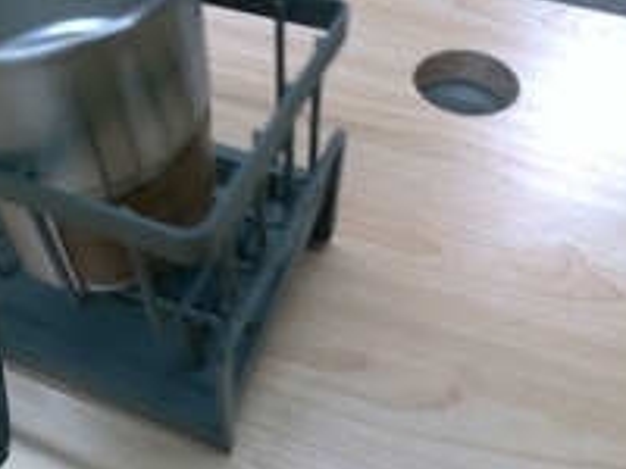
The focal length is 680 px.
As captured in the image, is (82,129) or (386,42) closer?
(82,129)

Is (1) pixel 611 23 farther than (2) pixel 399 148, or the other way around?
(1) pixel 611 23

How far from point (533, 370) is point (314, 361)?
2.94 inches

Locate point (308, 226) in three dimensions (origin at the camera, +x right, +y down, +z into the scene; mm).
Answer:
(-2, -2, 226)

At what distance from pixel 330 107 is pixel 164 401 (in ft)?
0.549

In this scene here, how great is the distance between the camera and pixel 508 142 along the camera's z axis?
30.7 centimetres

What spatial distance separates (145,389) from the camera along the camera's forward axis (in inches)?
8.07

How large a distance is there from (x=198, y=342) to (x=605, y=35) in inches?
10.86

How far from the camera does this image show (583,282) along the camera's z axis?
0.848 feet

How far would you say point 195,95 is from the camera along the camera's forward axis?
0.525 ft

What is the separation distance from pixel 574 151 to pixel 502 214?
2.08 inches

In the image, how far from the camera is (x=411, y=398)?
0.739 ft

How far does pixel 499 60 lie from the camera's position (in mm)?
345

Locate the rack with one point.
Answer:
(233,367)

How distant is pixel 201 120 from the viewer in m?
0.169

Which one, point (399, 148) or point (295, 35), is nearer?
point (399, 148)

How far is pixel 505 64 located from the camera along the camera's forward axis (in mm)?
343

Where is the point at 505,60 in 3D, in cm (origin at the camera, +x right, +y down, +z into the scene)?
(9.4, -8.5, 34.4)
